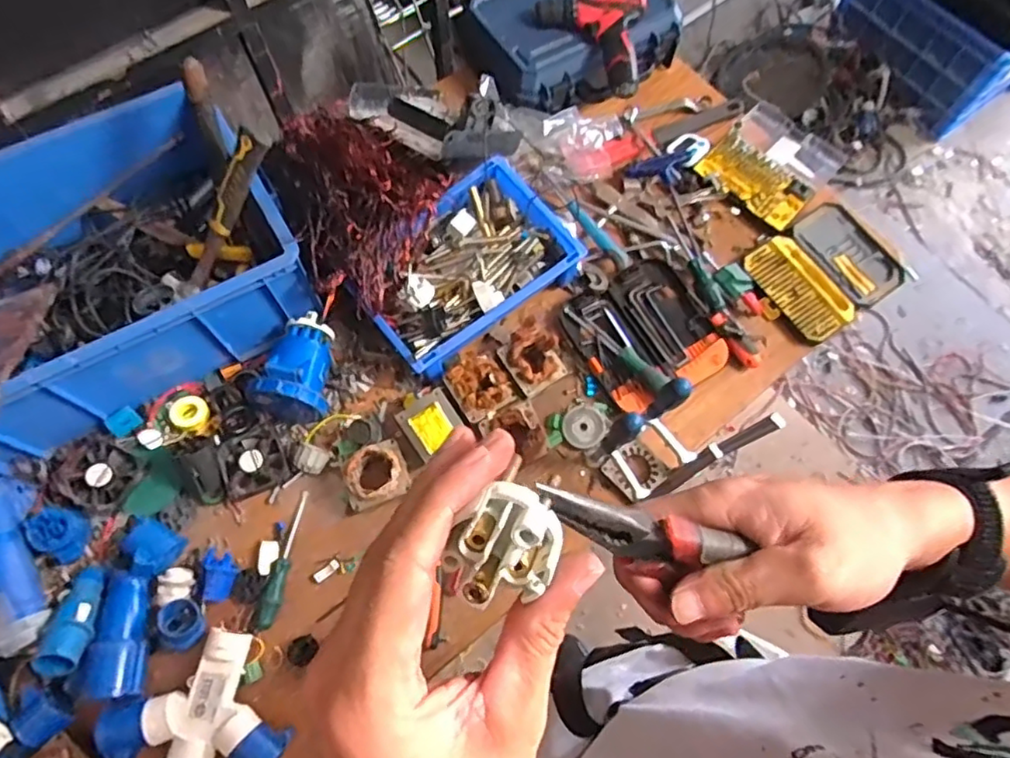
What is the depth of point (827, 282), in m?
0.986
